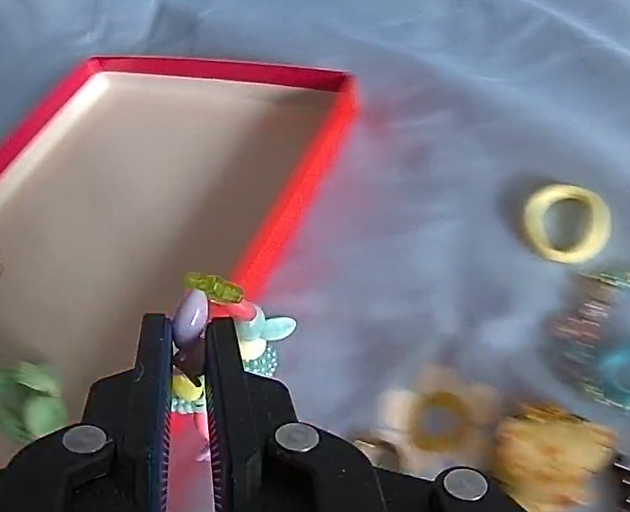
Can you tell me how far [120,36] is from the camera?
45.0 cm

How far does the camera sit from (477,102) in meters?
0.279

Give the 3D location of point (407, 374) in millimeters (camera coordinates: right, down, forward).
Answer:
(38, 47, 216)

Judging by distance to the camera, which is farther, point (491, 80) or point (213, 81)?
point (213, 81)

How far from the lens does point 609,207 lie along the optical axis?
228 mm

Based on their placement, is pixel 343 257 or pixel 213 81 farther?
pixel 213 81

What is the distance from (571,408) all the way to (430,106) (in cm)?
17.4

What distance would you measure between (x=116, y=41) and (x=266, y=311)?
33.5cm

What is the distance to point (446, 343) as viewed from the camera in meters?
0.220

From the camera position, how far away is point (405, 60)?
12.11 inches

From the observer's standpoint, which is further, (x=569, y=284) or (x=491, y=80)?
(x=491, y=80)

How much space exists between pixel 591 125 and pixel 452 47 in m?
0.103

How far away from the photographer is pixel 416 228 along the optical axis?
0.839ft

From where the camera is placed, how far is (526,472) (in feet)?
0.533

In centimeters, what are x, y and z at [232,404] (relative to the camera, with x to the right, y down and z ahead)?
(-1.3, 2.6, 9.3)

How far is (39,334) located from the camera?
258 mm

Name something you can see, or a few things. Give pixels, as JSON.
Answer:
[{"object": "colourful bead bracelet", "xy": [215, 291]}]

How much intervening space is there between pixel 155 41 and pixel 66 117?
112mm
